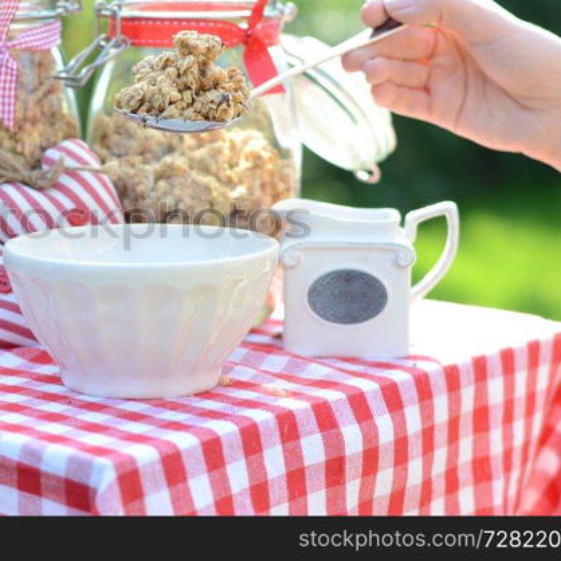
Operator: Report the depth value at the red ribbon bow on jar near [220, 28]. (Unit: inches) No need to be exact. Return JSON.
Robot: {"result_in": 43}
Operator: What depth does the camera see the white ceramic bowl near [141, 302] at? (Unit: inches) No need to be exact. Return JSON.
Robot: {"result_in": 37}
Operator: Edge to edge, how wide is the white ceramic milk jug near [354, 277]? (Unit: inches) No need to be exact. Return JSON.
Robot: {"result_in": 4}
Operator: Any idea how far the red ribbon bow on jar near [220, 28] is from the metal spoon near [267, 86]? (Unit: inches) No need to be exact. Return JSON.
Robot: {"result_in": 3}
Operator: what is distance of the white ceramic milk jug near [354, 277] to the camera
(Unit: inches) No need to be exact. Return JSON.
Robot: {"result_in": 41}
